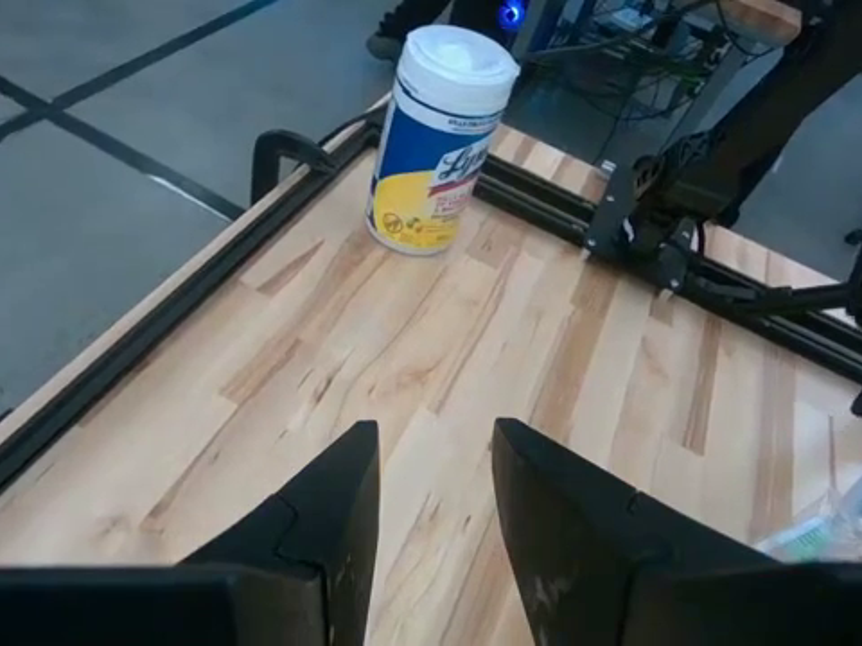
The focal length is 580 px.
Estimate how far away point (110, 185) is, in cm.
184.6
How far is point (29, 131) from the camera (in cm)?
193.1
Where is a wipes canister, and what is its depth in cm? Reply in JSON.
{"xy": [458, 70], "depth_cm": 50.8}
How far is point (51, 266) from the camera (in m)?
1.614
